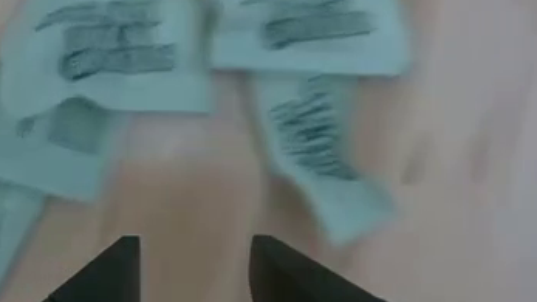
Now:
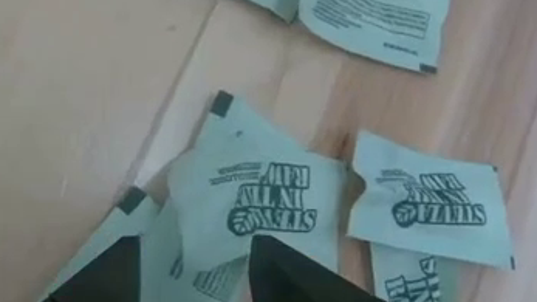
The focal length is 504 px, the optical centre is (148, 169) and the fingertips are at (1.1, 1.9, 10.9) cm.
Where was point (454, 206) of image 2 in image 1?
[335, 17]
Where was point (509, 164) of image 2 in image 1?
out of view
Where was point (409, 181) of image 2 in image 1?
[282, 0]
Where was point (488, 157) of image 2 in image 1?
out of view
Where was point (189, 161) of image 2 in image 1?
[17, 14]
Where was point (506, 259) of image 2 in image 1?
[407, 66]
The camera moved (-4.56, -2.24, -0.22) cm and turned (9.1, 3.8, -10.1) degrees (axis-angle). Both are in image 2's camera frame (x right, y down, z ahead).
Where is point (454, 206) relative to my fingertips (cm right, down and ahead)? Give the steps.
In image 1: (335, 17)
Lens distortion: small
Without the rotation = (335, 17) rotated by (-9.1, -3.8, 10.1) degrees = (309, 133)
Shift in x = 309 - 454 = -145 px
Pixels from centre = 309 - 148 = 161 px
Depth = (focal length × move right - pixels from centre × move ahead) / shift = (504 × (-4.56) - 161 × (-0.22)) / (-145) = (-2298.24 - (-35.42)) / (-145) = -2262.82 / (-145) = 15.6 cm
Right of the camera = (x - centre x) × depth / focal length = (454 - 148) × 15.6 / 504 = 9.5 cm
Down from the camera = (y - centre y) × depth / focal length = (206 - 169) × 15.6 / 504 = 1.1 cm
Offset = (right, down, depth) - fingertips = (9.5, 1.1, 15.6) - (1.1, 1.9, 10.9) = (8.4, -0.8, 4.7) cm
Would the fingertips close on that exact spot? no
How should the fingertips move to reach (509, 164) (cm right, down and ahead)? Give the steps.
In image 1: out of view, so can't triangulate
Estimated depth ≈ 16.9 cm
Right of the camera ≈ 12.3 cm
Down from the camera ≈ -0.1 cm
Offset = (right, down, depth) - fingertips = (12.3, -0.1, 16.9) - (1.1, 1.9, 10.9) = (11.2, -2.0, 6.0) cm
Would the fingertips close on that exact spot? no
